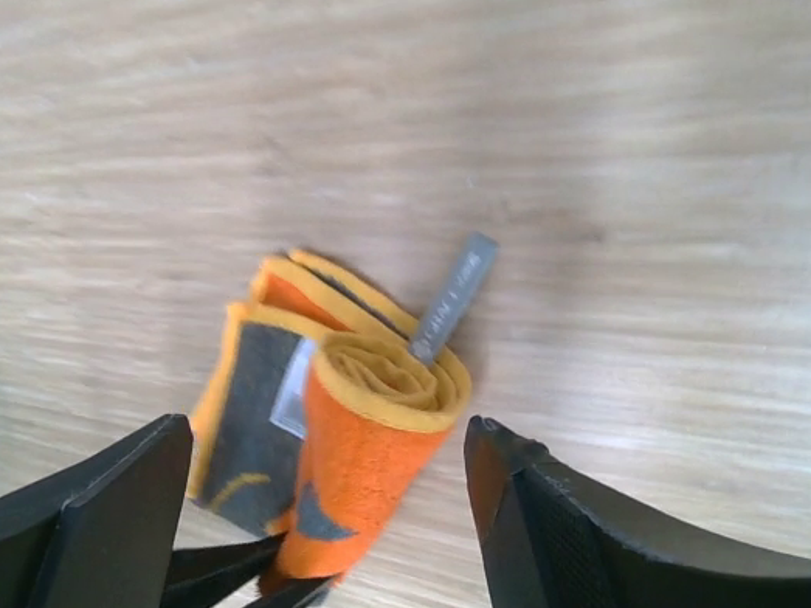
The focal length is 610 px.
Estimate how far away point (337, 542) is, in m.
0.247
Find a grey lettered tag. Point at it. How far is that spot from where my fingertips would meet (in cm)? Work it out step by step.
Where the fingertips would meet: pixel (324, 428), depth ~ 14.9 cm
Grey lettered tag: pixel (452, 301), depth ~ 24.9 cm
Forward = object depth - fingertip depth = 24.9 - 14.9 = 10.0 cm
Right of the fingertips ~ 5.0 cm
Down from the fingertips ~ -4.0 cm
Straight-line distance = sqrt(forward**2 + right**2 + down**2) = sqrt(10.0**2 + 5.0**2 + (-4.0)**2) = 11.9 cm
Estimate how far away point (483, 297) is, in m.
0.246
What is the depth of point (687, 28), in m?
0.191
